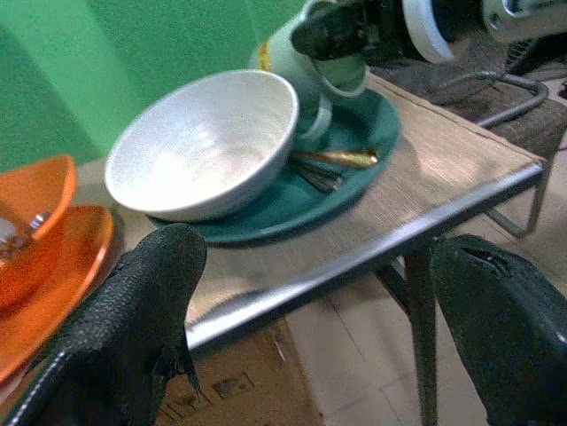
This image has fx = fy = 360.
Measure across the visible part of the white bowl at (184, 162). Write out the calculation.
Physical size ≈ 14.4 cm
Edges: (118, 203), (297, 95)
Size in pixels = √((297 − 118)² + (203 − 95)²) = 209 px
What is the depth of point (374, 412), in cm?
74.5
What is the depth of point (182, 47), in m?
0.415
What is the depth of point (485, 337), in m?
0.075
